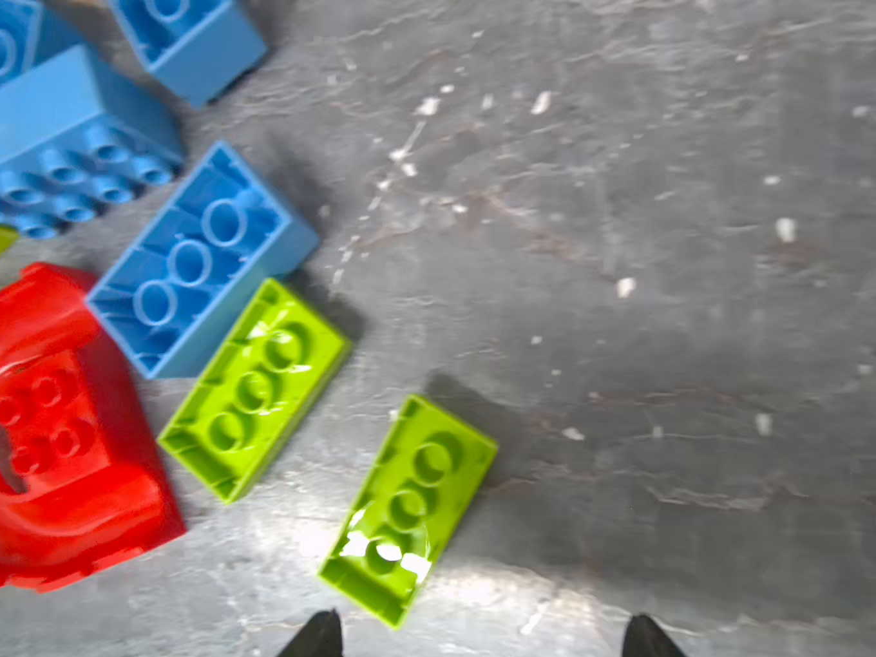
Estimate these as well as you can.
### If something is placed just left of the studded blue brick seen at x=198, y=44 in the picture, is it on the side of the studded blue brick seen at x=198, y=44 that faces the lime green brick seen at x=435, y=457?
no

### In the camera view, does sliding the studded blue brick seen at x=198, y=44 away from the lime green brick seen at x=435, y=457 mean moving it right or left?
left

